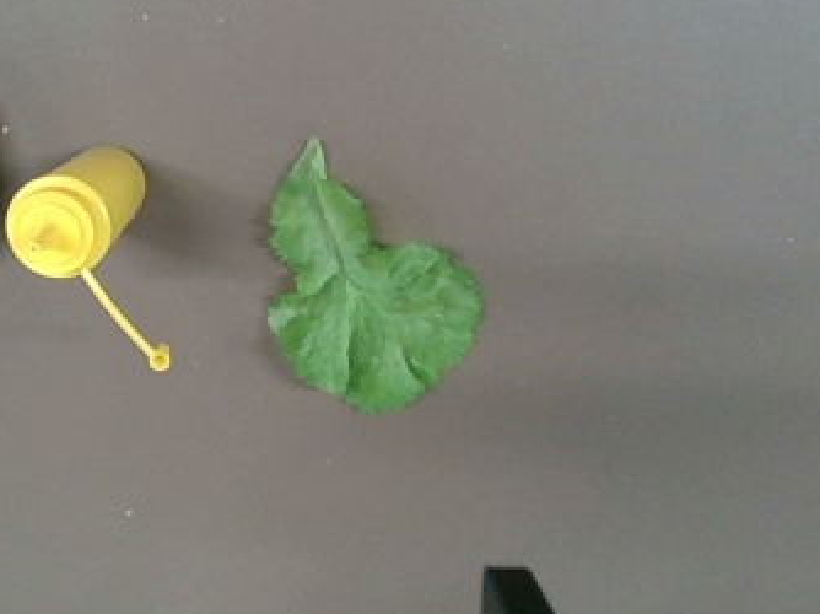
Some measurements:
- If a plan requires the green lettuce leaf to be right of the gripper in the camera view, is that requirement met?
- yes
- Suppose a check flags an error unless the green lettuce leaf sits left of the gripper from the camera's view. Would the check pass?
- no
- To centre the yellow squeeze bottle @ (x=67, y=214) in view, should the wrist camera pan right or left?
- left
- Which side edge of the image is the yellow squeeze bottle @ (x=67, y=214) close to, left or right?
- left
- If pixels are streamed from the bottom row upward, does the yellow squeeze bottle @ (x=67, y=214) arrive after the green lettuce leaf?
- yes
